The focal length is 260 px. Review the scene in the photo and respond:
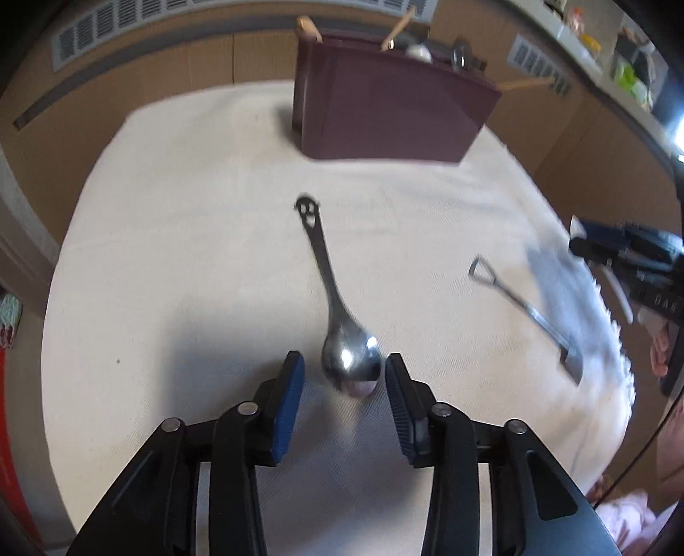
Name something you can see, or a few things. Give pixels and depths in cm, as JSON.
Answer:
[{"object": "steel spoon", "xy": [337, 312], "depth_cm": 14.4}, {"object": "shovel-shaped spoon", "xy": [526, 308], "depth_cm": 17.2}, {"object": "maroon caddy", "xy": [393, 102], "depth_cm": 16.5}, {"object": "white cloth", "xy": [179, 239], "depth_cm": 14.8}]

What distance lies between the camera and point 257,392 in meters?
0.09

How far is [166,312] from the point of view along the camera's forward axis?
0.410 feet

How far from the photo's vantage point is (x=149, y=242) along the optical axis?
0.469 ft

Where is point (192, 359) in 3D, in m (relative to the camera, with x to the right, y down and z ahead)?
(-0.078, 0.036, 0.117)

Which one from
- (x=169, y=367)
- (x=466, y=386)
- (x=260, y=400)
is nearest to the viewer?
(x=260, y=400)

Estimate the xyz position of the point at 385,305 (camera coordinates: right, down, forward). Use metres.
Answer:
(0.025, 0.009, 0.152)

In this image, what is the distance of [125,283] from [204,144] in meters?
0.15

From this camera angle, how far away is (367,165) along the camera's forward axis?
215 mm

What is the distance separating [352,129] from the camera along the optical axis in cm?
18.3

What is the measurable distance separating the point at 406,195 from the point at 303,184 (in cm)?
8.4

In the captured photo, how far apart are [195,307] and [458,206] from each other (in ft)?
0.72

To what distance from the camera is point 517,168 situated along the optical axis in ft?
0.94

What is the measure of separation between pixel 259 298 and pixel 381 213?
0.11 meters

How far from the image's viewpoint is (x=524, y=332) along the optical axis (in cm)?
16.1

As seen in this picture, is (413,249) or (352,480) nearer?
(352,480)

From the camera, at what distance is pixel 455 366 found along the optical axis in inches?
5.53
